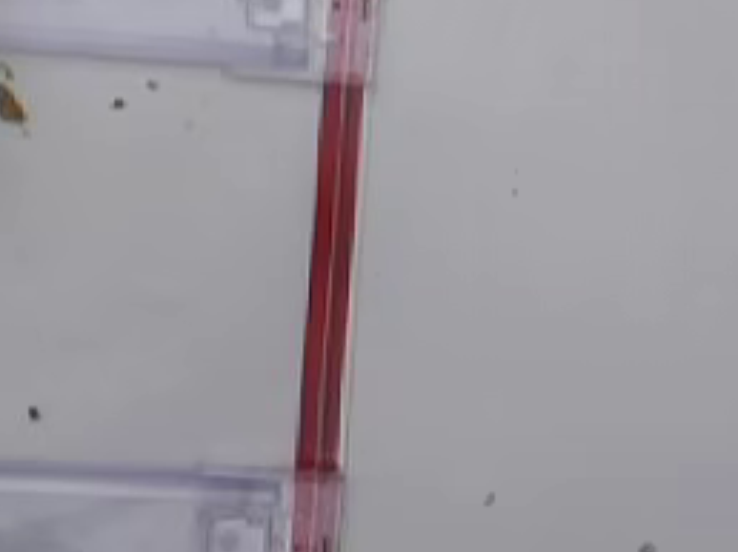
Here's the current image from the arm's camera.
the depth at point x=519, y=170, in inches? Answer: 13.7 in
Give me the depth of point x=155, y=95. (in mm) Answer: 341 mm
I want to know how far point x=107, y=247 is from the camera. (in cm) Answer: 34.5 cm
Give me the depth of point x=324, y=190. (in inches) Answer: 13.6 in
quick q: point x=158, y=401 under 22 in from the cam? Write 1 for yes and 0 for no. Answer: 1
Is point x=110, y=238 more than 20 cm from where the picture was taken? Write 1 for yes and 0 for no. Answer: 1
